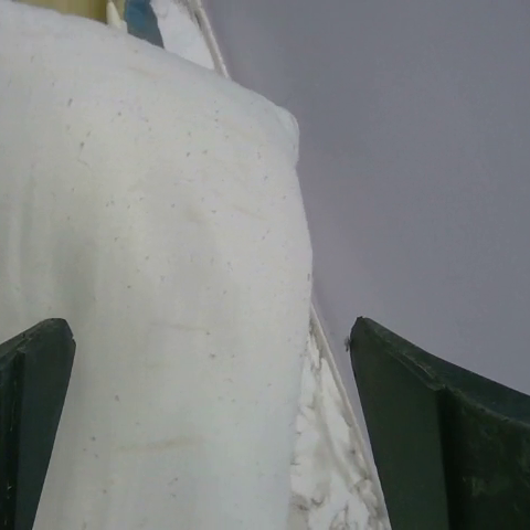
What is the Euclidean distance from the gripper fingertips to the pillow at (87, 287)? (in mm) No need to be exact. Just the number. -> 107
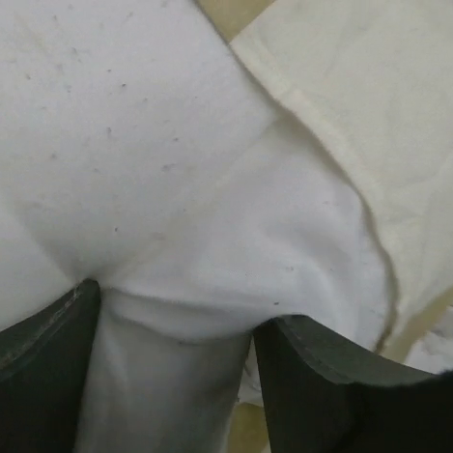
What is the Euclidean distance from the gripper fingertips to the pillowcase at (419, 164)? (in mm) No need to be exact. Just the number. -> 93
